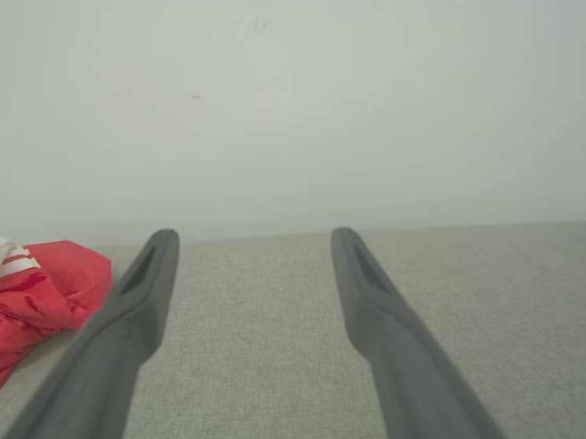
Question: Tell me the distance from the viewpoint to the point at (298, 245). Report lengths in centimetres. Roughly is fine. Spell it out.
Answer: Forty-six centimetres.

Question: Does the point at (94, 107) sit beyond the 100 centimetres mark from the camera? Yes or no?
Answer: No.

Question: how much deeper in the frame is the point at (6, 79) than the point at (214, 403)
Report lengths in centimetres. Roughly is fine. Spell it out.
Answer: Twenty-nine centimetres.

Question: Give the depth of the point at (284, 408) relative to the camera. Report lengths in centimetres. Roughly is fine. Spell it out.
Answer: Twenty-five centimetres.

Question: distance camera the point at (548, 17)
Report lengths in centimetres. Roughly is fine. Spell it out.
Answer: Fifty-four centimetres.

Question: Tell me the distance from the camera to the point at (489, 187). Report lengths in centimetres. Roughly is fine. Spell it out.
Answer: Sixty-four centimetres.

